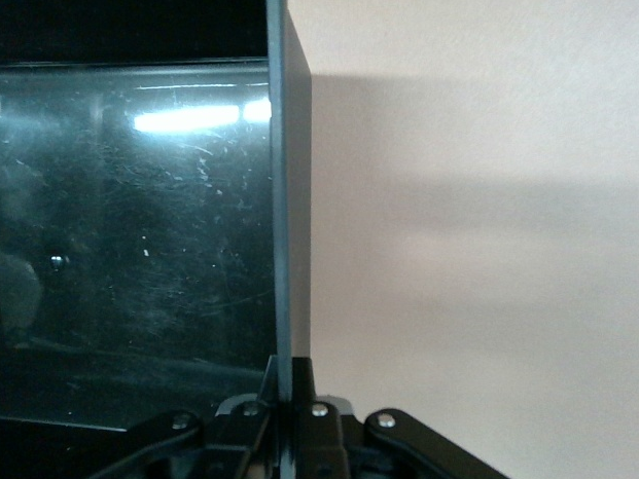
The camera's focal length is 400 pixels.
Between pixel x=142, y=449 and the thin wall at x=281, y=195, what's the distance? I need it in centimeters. Roughly 7.4 centimeters.
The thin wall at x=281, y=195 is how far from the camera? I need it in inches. Roughly 4.3 inches.
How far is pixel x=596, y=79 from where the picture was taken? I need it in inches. Roughly 8.8 inches.
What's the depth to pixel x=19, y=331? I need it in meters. Roughly 0.245 meters.
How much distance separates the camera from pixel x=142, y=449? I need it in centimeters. Roughly 10.0 centimeters.
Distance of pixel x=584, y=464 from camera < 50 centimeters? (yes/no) Yes.
